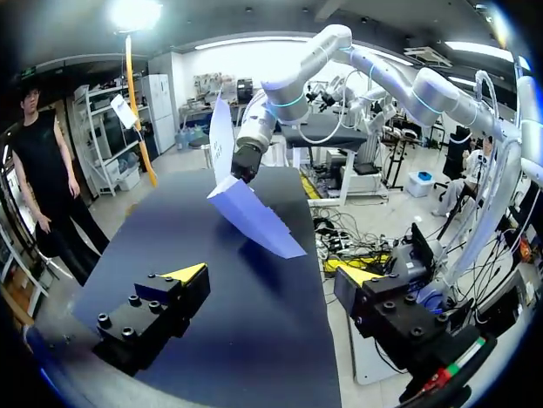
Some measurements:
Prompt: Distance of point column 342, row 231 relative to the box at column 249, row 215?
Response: 1.47 meters.

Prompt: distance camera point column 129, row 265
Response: 0.39 meters.

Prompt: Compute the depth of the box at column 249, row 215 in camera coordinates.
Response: 0.24 meters.

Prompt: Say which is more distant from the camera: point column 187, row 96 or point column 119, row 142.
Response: Point column 187, row 96.

